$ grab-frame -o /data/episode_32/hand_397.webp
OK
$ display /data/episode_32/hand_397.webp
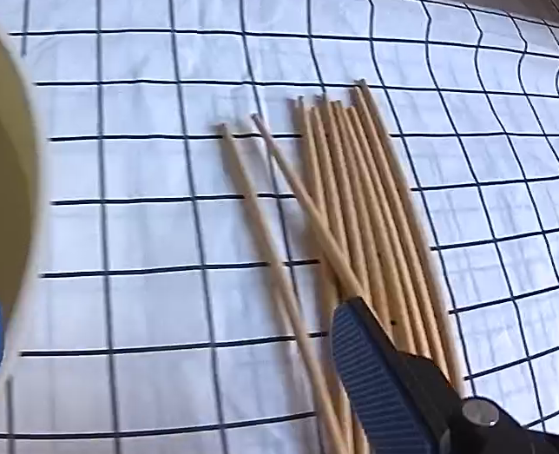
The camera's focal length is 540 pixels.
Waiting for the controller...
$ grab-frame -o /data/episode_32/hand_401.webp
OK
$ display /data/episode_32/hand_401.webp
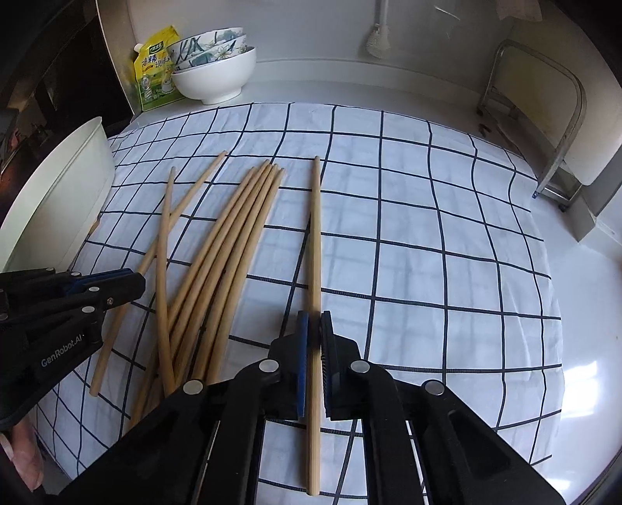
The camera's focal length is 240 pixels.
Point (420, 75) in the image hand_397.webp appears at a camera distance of 0.37 meters.
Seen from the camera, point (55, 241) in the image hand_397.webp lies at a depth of 0.24 meters.
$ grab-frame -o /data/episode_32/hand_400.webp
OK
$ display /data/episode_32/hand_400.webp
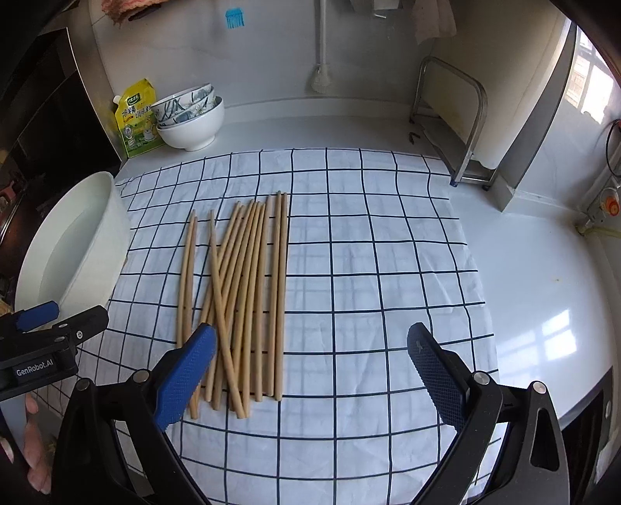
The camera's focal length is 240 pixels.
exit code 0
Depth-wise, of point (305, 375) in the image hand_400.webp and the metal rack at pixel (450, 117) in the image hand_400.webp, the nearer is point (305, 375) in the image hand_400.webp.
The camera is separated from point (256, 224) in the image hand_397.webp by 0.28 meters.
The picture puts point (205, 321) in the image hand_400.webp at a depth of 0.21 meters.
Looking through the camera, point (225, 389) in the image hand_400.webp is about 0.18 meters away.
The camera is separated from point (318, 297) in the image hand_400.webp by 0.23 meters.
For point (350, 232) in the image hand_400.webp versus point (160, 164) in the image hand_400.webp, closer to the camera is point (350, 232) in the image hand_400.webp.
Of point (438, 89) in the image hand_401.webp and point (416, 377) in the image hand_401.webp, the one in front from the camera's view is point (416, 377) in the image hand_401.webp.
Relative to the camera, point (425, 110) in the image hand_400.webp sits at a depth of 0.39 meters.
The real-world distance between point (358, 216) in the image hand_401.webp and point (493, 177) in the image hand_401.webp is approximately 0.15 meters.
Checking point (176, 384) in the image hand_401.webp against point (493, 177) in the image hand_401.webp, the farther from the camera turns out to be point (493, 177) in the image hand_401.webp.
